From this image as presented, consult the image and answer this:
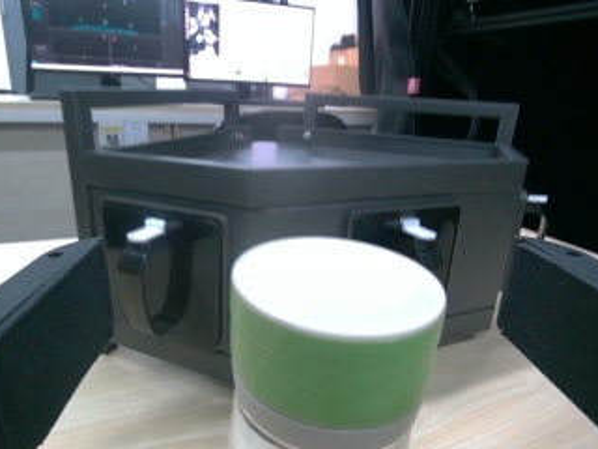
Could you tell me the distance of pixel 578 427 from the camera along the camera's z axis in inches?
9.48

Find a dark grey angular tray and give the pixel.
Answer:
(299, 169)

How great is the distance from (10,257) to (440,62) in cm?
157.5

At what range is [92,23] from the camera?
5.138 feet

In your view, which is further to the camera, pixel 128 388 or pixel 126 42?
pixel 126 42

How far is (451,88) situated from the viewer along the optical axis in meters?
1.586

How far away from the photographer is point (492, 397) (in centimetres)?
25.8

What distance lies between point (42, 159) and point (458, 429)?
1.549 metres

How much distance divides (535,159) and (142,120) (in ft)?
4.551

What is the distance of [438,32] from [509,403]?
1553 mm

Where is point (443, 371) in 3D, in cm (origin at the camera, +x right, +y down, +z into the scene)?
(9.6, 9.8, 27.8)

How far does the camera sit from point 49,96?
147.1cm

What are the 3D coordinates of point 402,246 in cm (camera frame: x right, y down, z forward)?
(5.6, 1.2, 22.7)

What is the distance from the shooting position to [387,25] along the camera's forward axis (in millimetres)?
1503

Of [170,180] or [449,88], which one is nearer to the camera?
[170,180]

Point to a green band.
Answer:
(337, 345)

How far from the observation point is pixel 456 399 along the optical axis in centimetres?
25.3

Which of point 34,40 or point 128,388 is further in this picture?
point 34,40

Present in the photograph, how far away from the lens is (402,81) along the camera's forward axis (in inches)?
61.26
